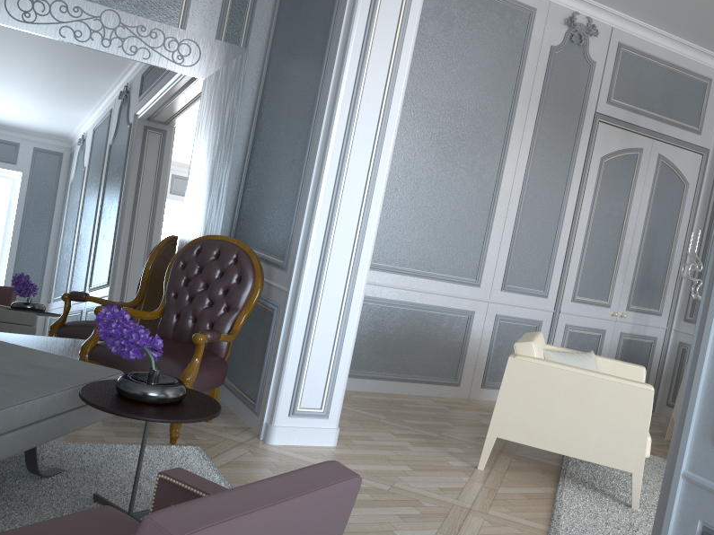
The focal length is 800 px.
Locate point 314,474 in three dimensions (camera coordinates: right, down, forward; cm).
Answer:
(-7, 34, 132)

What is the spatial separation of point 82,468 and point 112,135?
173 centimetres

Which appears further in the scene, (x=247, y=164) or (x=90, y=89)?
(x=247, y=164)

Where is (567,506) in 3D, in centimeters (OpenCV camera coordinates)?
(89, 102, 338)

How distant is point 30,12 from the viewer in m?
3.68

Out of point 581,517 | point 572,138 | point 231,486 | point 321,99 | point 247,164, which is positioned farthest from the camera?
point 572,138

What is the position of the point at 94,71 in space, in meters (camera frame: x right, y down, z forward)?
(-1.25, -0.94, 3.83)

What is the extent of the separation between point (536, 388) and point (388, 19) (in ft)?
5.90

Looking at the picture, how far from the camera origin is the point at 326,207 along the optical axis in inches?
136

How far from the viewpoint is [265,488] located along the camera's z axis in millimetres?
1214

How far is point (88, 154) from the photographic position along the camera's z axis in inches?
151

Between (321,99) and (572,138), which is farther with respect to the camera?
(572,138)

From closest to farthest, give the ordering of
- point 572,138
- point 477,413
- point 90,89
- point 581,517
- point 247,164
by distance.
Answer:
point 581,517, point 90,89, point 247,164, point 477,413, point 572,138

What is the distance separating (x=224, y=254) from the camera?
12.1ft

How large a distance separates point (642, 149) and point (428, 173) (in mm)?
1821

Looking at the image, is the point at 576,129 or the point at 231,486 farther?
the point at 576,129

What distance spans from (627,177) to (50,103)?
3853mm

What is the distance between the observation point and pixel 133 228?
3949 mm

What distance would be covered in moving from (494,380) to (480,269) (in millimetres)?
778

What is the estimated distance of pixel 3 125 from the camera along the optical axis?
366 cm

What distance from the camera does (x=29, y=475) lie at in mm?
2661

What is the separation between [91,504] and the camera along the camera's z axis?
253 centimetres

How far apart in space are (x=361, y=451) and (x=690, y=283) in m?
3.51
